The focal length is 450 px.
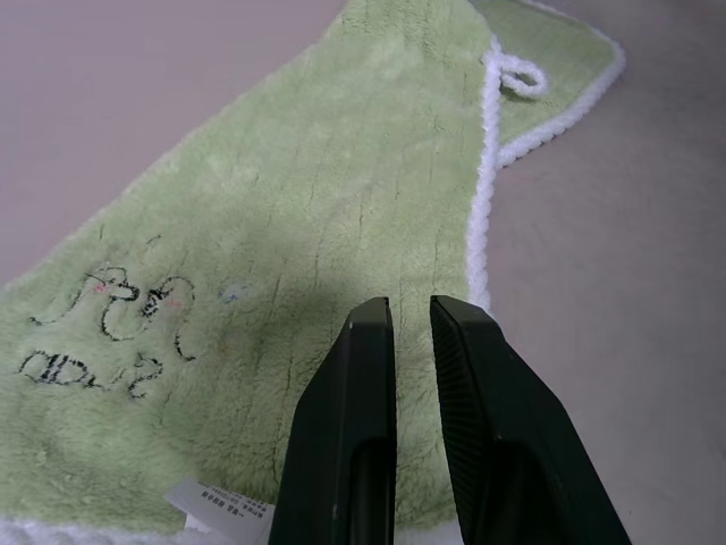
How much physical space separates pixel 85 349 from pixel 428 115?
0.17 m

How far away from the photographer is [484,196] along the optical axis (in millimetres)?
190

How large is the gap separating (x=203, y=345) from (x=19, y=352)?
5.7cm

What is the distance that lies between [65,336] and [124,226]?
4.7cm

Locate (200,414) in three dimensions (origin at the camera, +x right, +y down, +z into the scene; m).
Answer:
(-0.048, 0.042, 0.132)

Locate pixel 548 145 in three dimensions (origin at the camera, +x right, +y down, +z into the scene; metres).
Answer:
(0.098, -0.068, 0.235)

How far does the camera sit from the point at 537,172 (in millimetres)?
223

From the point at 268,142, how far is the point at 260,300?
0.08 meters

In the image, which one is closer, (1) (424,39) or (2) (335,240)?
(2) (335,240)

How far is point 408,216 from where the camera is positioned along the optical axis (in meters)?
0.18

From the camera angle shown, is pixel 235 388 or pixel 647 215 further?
pixel 647 215

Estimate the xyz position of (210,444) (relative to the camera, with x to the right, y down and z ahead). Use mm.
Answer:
(-44, 48, 127)

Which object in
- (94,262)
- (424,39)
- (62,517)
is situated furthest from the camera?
(424,39)

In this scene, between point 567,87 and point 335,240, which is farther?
point 567,87

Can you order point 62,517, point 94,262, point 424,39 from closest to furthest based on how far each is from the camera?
point 62,517 → point 94,262 → point 424,39

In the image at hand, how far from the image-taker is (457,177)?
0.635 feet

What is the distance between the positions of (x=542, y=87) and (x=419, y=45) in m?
0.07

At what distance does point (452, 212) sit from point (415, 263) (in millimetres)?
31

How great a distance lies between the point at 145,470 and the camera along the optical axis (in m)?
0.12

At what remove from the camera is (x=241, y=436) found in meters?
0.13

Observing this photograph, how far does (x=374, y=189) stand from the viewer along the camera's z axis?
187 millimetres

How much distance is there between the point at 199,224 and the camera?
171mm

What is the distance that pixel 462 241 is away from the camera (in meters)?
0.18
